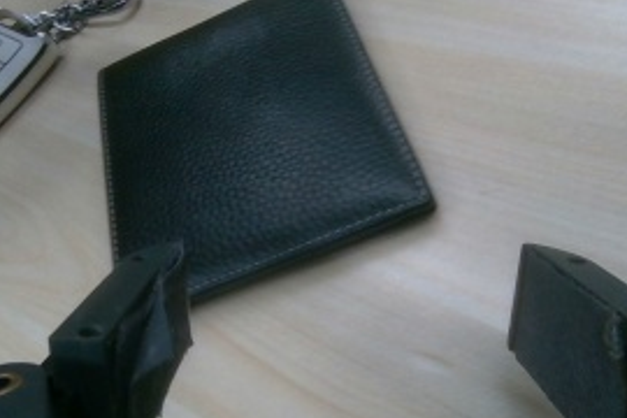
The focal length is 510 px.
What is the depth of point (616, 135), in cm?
13.8
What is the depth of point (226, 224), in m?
0.159
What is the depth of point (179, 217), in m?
0.167
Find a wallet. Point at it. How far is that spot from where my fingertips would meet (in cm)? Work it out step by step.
Where the fingertips would meet: pixel (343, 277), depth ≈ 11.2 cm
Wallet: pixel (265, 168), depth ≈ 16.3 cm
Ahead = object depth - fingertip depth = 16.3 - 11.2 = 5.1 cm
Right of the fingertips ≈ -2.1 cm
Down from the fingertips ≈ -3.2 cm
Straight-line distance = √(ahead² + right² + down²) = √(5.1² + (-2.1)² + (-3.2)²) = 6.4 cm
